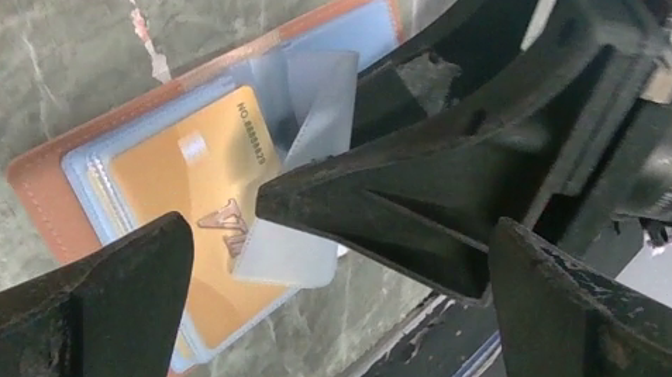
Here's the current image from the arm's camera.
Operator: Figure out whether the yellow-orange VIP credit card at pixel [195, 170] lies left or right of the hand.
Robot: Left.
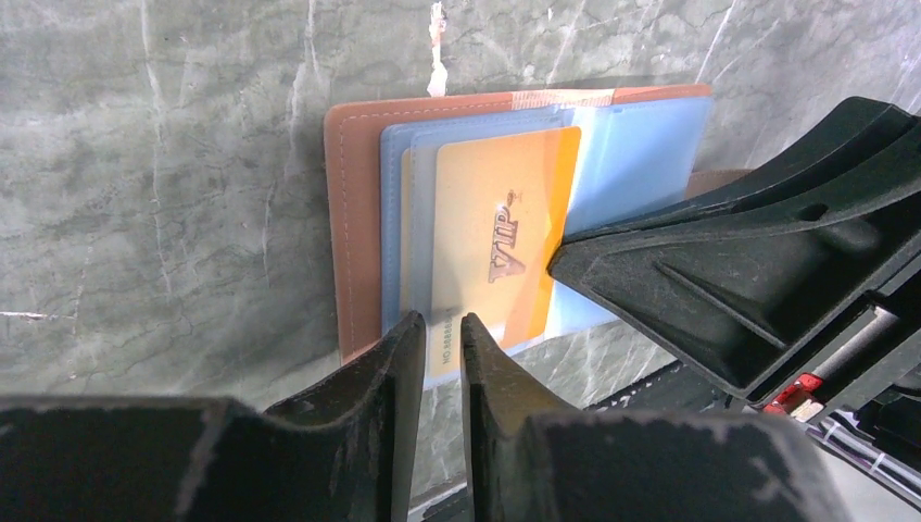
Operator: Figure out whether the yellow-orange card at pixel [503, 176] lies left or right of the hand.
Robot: Right.
